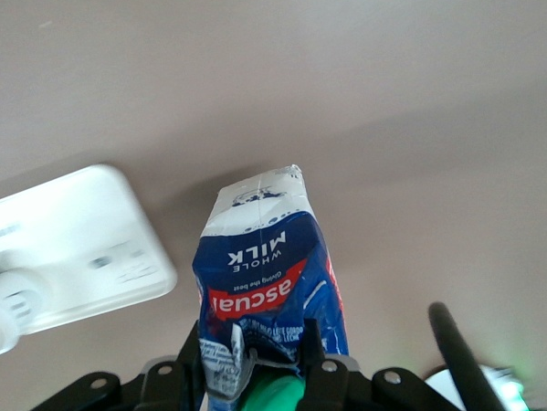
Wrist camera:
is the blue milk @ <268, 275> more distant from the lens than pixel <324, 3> No.
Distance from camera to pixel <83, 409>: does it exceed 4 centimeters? Yes.
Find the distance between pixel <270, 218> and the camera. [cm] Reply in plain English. Close to 17.8 centimeters.
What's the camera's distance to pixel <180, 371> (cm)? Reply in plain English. It's roughly 11.5 centimeters from the lens.
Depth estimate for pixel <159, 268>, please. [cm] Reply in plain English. Pixel <159, 268> sits about 53.7 centimeters away.
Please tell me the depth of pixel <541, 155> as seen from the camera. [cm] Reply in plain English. It's 44.9 centimeters away.
